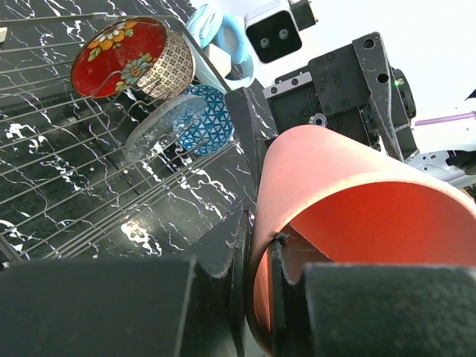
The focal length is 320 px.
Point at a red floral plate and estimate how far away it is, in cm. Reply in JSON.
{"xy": [126, 48], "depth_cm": 47.5}
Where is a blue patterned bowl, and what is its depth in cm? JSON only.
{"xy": [214, 130], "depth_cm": 58.2}
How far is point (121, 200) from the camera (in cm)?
46.6
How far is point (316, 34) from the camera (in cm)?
82.4
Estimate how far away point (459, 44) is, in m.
0.731
